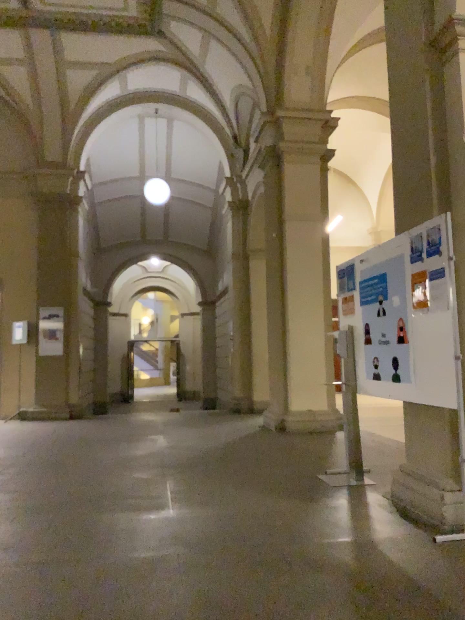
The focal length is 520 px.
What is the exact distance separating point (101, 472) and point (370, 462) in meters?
2.52

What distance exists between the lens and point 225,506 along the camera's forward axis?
12.2 feet

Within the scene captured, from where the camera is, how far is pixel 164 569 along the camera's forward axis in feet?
8.68

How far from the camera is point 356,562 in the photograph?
8.83 feet

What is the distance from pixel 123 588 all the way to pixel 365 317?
2.80 meters

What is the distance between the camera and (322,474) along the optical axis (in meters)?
4.61

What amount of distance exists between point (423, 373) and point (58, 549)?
255cm

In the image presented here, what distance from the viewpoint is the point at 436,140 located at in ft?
11.5

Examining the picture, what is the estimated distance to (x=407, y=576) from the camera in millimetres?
2523

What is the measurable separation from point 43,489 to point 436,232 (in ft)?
11.8

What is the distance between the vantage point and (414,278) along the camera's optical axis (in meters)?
3.56

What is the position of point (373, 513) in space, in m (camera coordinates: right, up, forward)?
(0.95, -1.41, 3.48)

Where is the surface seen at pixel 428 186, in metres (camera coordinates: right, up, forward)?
(1.34, 0.79, 3.51)

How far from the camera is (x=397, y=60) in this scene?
13.0ft

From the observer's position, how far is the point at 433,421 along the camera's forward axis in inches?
139

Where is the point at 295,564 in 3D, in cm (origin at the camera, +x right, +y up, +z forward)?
(33, -135, 267)

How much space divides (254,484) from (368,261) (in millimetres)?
2078
